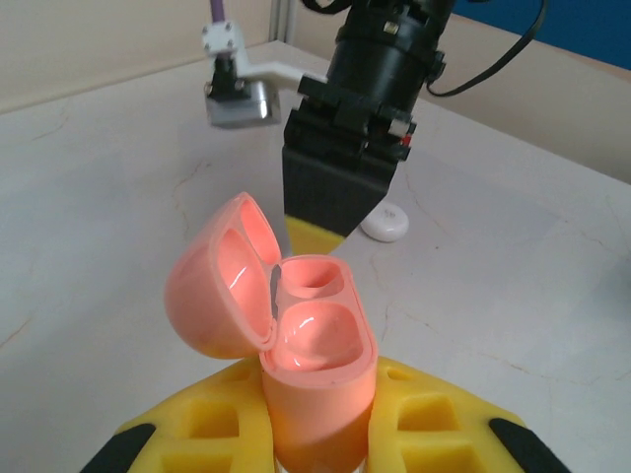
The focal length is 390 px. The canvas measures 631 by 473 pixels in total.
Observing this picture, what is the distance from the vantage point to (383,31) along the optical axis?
0.205 metres

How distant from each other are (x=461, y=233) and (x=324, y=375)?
0.387 m

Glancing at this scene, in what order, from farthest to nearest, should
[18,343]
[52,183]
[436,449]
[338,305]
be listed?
[52,183] > [18,343] > [338,305] > [436,449]

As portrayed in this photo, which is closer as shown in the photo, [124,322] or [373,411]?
[373,411]

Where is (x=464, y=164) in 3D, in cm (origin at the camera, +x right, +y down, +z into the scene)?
(20.3, -9.6, 52.7)

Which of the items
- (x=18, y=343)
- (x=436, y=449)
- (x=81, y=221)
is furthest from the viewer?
(x=81, y=221)

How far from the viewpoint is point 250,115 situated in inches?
9.18

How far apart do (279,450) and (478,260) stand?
0.360m

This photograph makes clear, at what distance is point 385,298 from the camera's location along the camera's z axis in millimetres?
334

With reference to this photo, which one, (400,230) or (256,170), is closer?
(400,230)

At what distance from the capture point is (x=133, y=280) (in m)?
0.304

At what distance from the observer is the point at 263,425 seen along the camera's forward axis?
0.062m

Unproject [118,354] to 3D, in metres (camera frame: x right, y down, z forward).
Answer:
(-0.133, 0.081, 0.259)

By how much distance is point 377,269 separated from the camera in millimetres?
357

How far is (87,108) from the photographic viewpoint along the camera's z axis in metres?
0.474

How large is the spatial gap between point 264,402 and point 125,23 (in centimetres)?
62.7

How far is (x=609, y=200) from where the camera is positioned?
51.9 centimetres

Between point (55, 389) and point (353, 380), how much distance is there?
0.252m

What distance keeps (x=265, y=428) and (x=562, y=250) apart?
456mm

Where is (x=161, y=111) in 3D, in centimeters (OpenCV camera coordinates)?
(-20.1, -15.9, 49.9)

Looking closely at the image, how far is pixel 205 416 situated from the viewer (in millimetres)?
70

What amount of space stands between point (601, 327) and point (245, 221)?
0.387 metres

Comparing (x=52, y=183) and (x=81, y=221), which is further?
(x=52, y=183)
